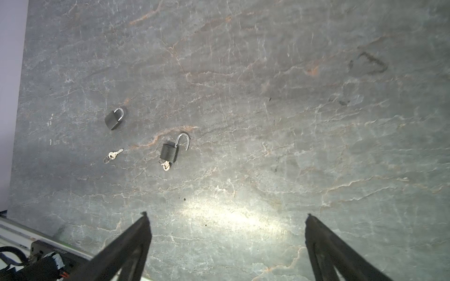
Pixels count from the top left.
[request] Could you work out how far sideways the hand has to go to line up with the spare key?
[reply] From here, 25.8 centimeters left.
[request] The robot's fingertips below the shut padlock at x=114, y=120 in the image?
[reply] Yes.
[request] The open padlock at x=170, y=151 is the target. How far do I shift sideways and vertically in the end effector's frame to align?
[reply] Go 10.9 centimeters left and 7.8 centimeters down.
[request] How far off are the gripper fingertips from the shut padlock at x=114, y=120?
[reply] 37.4 centimeters away.
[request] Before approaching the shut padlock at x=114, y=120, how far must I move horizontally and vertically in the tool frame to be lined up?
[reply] Shift 25.3 centimeters left and 4.3 centimeters down.
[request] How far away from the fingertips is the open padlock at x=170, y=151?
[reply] Distance is 24.3 centimeters.
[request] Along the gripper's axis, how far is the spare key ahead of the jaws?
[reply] About 24.5 centimeters.
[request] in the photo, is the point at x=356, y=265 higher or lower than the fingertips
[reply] The point at x=356, y=265 is lower in the photo.
